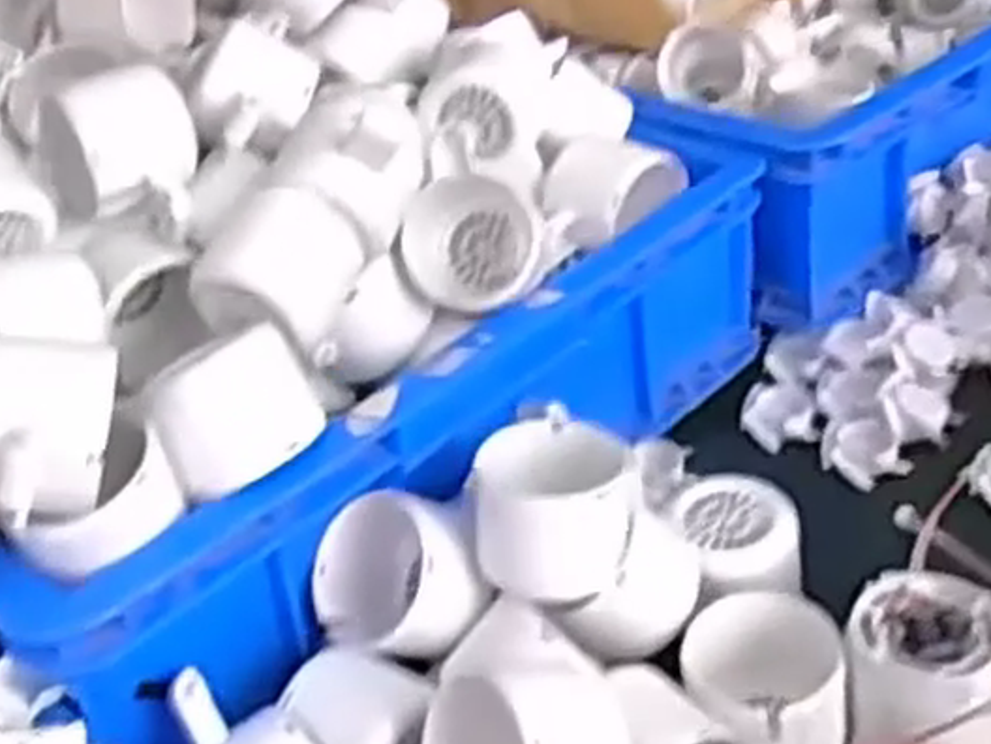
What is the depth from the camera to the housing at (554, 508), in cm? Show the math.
Edges: (554, 409), (554, 607)
True size across the line of sight ~ 7.7 cm
Size in pixels = 607 - 409 = 198 px
Focal length ~ 1380 px
Depth = focal length * true size / size in pixels = 1380 * 7.7 / 198 = 53.7 cm
